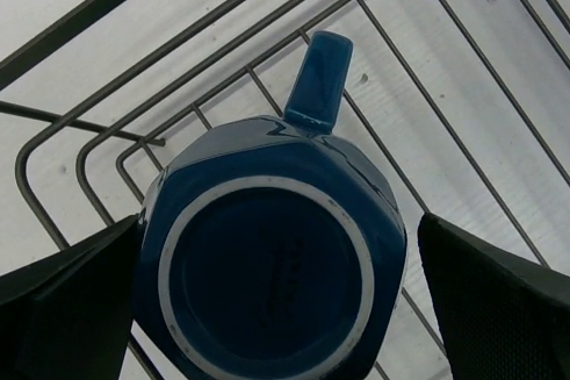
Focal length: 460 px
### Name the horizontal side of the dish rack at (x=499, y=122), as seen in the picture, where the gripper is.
left

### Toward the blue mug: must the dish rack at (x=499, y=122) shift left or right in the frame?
left

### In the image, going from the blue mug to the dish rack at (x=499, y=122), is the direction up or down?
up

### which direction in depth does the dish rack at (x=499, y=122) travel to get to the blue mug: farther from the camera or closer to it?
closer

